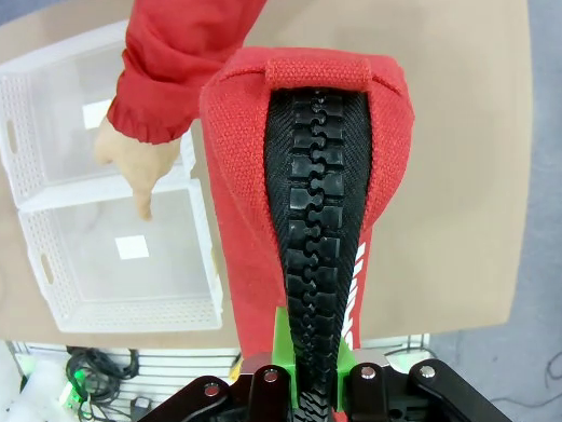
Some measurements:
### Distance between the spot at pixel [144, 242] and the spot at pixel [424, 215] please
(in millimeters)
422

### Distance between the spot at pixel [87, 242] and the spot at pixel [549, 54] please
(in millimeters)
1675

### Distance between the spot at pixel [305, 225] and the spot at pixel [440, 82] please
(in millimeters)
480

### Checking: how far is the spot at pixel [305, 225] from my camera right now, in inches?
3

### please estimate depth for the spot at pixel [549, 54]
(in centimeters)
122

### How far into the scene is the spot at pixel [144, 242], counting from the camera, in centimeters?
58

